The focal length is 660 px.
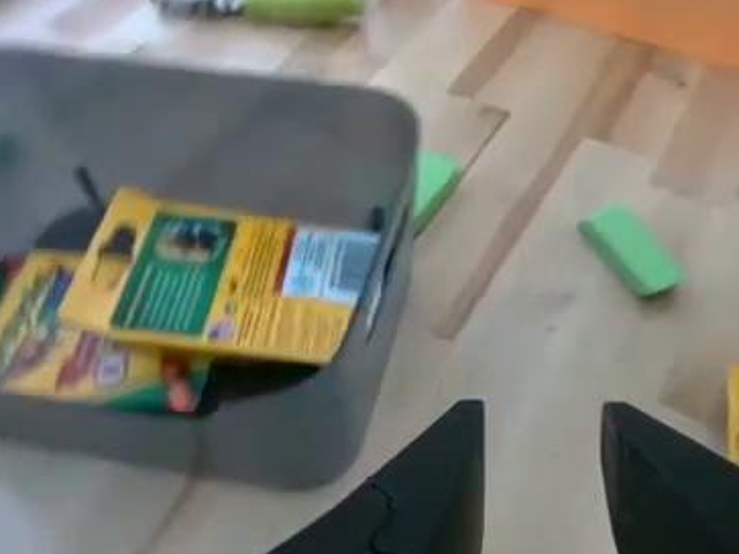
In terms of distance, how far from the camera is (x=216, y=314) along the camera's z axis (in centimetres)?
27.1

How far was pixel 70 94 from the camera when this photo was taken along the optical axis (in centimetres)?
30.4

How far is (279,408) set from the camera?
0.611ft

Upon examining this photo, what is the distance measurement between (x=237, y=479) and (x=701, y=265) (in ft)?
0.73

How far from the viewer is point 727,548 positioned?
0.06m

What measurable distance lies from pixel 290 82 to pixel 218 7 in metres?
0.22

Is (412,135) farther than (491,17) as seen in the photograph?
No

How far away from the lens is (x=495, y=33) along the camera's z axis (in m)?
0.42

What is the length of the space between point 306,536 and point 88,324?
220mm

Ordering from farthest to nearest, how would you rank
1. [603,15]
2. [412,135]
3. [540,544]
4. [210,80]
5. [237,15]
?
[237,15] > [603,15] > [210,80] > [412,135] > [540,544]

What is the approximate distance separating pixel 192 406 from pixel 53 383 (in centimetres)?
5.6

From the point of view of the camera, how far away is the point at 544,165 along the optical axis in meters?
0.34

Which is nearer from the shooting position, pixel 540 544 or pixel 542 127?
pixel 540 544

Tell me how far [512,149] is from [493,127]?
0.02 m

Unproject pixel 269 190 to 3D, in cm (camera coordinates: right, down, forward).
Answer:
(-4.3, -3.8, 30.9)

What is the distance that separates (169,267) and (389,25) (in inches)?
9.52

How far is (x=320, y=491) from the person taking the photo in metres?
0.25

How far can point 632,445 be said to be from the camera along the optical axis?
0.08 meters

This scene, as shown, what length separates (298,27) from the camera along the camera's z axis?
44.4 cm

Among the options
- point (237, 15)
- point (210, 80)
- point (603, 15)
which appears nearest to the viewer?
point (210, 80)

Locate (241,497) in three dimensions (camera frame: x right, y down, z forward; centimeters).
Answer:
(-4.6, 8.1, 24.9)

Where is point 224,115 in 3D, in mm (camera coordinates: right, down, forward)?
(-57, -66, 288)

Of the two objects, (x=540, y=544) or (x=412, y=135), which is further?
(x=412, y=135)
